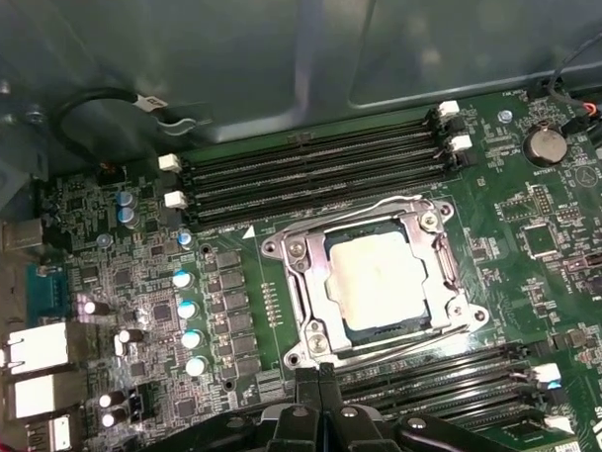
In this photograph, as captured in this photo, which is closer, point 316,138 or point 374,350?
point 374,350

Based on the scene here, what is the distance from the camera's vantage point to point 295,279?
0.634 ft

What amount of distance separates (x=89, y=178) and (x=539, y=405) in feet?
0.800

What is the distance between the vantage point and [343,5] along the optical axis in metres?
0.144

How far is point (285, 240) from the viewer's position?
0.196 m

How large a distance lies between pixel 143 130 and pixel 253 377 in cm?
13.0

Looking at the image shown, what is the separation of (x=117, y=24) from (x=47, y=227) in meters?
0.101

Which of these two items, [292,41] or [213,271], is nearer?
[292,41]

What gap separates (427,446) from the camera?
9.9 centimetres

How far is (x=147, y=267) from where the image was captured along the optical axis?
195 millimetres

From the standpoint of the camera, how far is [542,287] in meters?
0.200

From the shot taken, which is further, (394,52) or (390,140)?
(390,140)

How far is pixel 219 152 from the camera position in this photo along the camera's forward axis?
0.213 metres

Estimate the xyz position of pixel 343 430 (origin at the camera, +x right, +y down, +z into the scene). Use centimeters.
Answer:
(1.1, 5.2, 9.9)

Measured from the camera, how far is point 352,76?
0.187 m

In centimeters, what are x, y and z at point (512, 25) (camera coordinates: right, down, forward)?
(9.5, -9.0, 17.7)

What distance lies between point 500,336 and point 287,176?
0.440 feet

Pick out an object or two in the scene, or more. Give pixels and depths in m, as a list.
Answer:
- cpu cover [310, 287]: 0.190 m
